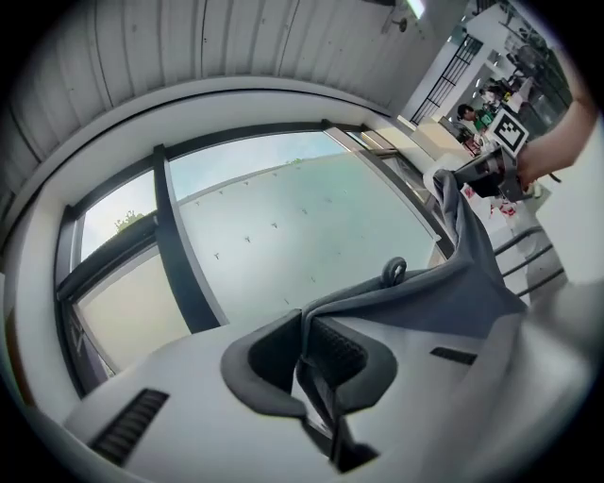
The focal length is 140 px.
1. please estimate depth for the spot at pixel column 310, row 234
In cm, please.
71.2
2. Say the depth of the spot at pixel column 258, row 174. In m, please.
0.811
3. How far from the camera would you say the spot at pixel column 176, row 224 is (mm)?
454
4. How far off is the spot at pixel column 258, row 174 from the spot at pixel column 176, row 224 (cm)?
54.6
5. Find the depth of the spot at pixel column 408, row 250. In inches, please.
34.2
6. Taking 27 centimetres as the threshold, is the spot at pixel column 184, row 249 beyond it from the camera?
yes
